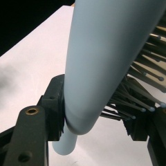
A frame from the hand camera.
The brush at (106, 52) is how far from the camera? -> That's 4.9 cm.
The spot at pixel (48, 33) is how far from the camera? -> That's 49.7 cm.
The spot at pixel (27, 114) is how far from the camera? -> That's 6.9 cm.
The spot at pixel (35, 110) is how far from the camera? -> That's 7.3 cm.
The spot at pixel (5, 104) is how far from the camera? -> That's 35.9 cm.
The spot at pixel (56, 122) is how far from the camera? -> That's 7.8 cm.
